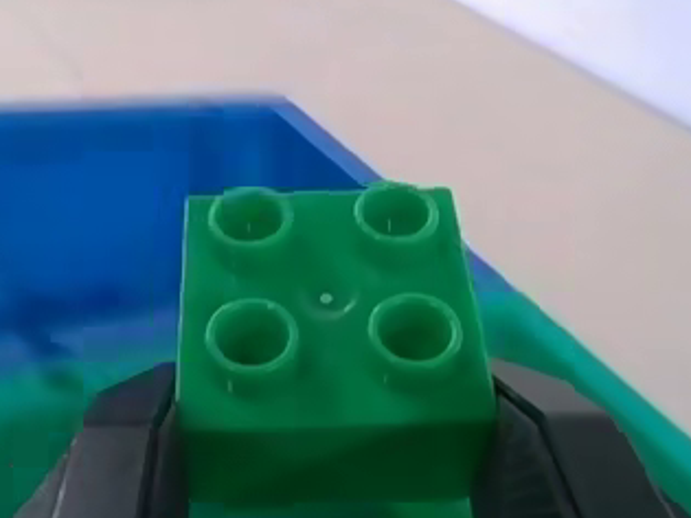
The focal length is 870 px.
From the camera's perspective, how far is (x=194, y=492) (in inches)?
3.53

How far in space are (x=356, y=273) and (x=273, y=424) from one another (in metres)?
0.020

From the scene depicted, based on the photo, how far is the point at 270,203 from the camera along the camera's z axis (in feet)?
0.322

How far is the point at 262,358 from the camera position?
0.090 m

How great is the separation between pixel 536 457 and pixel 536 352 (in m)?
0.145

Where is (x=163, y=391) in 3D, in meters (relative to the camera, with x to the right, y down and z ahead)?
(-0.019, 0.013, 0.086)

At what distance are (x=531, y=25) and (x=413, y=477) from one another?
0.707 m

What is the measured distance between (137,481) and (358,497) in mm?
31

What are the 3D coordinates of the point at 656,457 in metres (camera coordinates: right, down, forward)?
(0.067, 0.043, 0.189)

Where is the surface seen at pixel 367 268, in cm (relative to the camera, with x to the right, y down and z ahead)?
(0.2, 0.1, 9.5)

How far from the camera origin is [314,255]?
9.6cm

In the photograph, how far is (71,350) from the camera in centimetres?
16.6

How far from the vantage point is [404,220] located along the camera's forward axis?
3.97 inches

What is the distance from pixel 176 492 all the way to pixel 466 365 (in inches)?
1.24

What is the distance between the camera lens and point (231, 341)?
88 mm

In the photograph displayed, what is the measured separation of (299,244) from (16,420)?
8.4cm

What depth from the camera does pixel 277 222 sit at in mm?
99

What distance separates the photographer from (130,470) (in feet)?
0.228
